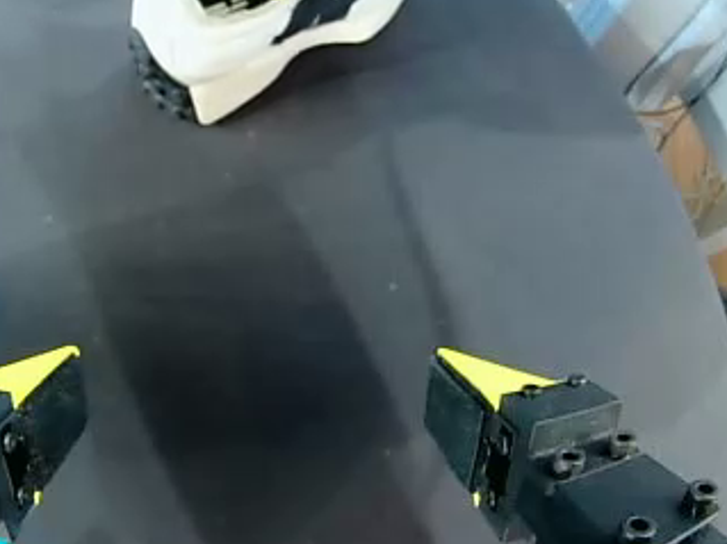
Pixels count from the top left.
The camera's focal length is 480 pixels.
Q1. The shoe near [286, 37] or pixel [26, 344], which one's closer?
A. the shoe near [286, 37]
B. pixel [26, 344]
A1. B

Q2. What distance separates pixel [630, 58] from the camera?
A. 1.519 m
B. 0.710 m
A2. B

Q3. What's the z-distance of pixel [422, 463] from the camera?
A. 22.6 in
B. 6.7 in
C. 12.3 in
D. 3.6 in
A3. C

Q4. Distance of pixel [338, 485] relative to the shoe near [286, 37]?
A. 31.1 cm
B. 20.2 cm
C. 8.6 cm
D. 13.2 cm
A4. A

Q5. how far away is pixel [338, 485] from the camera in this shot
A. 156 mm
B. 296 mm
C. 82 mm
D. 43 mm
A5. B

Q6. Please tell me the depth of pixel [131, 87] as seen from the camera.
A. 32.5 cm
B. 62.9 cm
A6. A

